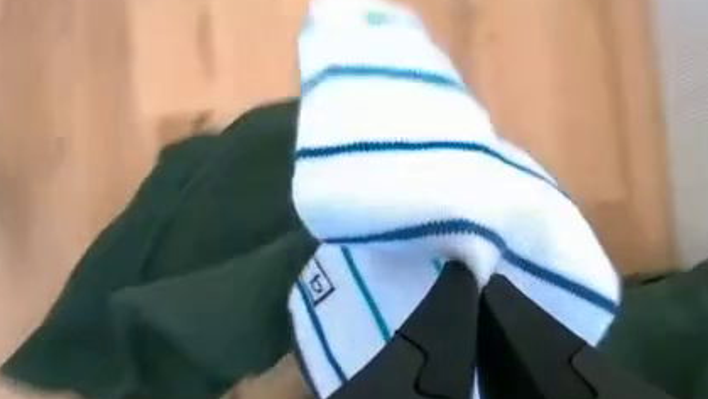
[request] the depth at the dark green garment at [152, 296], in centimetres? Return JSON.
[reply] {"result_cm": 25}
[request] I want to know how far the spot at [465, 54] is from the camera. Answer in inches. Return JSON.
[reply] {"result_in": 14}
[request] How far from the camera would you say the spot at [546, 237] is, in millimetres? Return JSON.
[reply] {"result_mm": 119}
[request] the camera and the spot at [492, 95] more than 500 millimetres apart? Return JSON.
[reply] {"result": false}
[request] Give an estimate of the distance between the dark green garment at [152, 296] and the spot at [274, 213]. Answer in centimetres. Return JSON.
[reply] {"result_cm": 7}
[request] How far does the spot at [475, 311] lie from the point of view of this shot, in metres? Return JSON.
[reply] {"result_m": 0.08}
